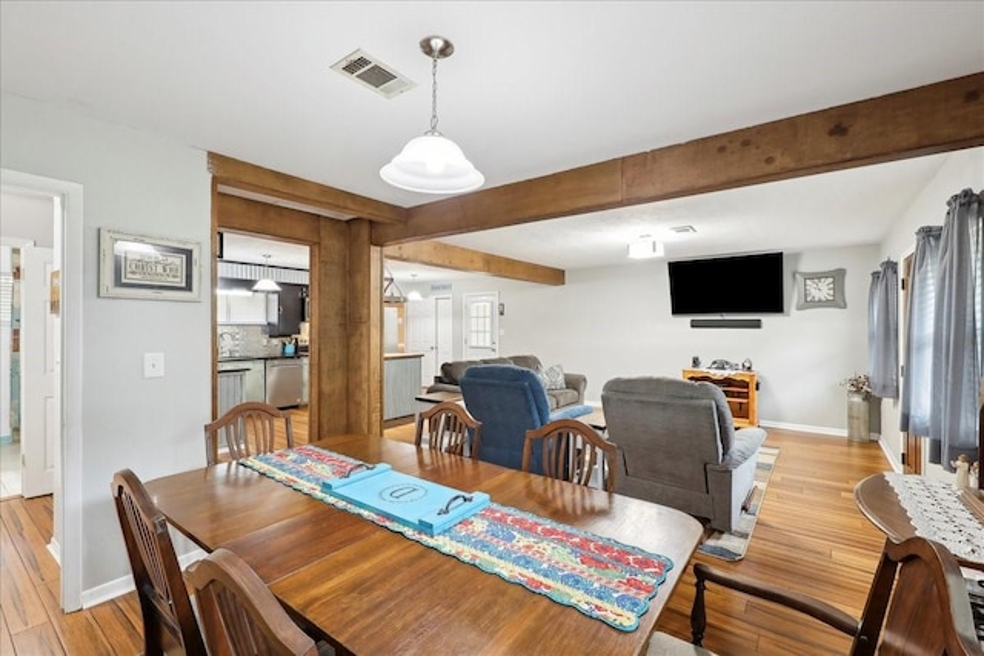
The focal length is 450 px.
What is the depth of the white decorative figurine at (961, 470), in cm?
179.4
